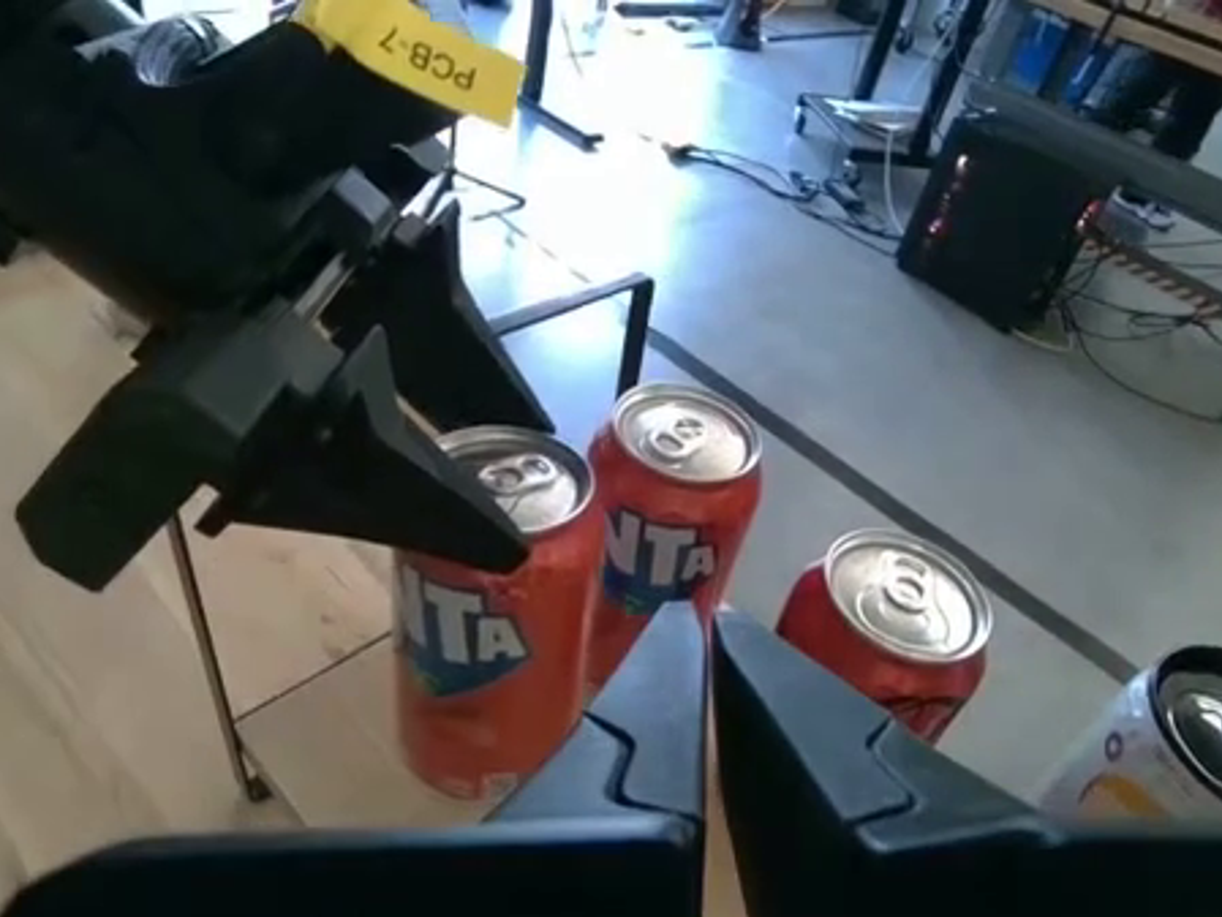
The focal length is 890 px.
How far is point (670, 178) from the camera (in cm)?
320.5
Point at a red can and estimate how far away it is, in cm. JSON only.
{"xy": [888, 616], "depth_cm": 26.9}
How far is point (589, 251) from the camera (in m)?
2.667
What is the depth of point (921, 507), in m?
2.053
